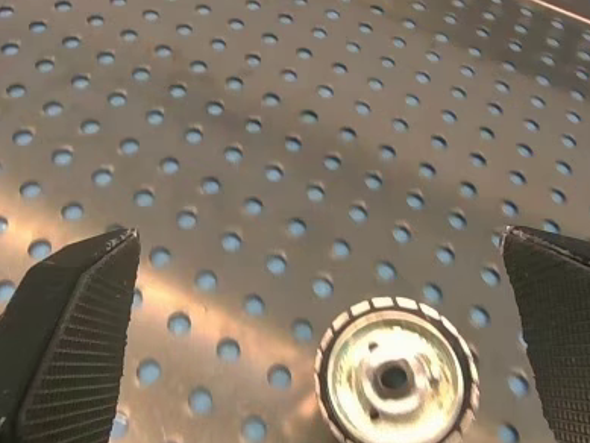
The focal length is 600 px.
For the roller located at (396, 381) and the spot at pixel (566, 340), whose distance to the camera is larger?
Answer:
It's the roller located at (396, 381).
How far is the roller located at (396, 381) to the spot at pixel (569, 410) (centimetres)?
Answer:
I get 6.3 cm.
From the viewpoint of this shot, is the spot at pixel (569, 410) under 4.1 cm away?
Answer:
No.
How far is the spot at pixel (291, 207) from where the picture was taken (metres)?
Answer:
The camera is 0.198 m from the spot at pixel (291, 207).
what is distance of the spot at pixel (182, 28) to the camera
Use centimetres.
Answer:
23.6 cm or so.
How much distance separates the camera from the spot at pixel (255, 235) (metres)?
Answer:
Roughly 0.189 m.
